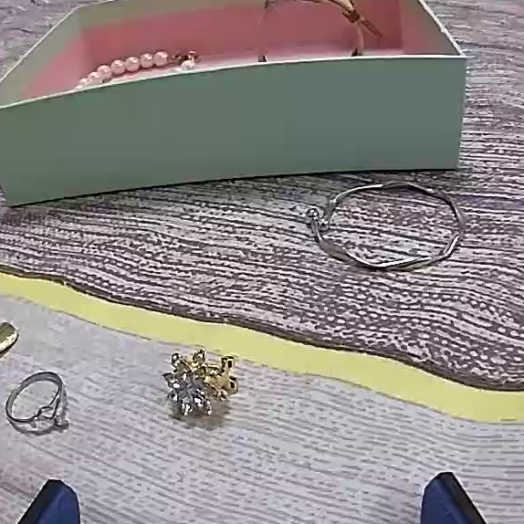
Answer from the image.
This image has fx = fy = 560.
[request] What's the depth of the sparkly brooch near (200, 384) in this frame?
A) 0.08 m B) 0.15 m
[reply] B) 0.15 m
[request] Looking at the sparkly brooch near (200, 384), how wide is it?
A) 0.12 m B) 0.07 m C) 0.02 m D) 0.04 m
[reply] C) 0.02 m
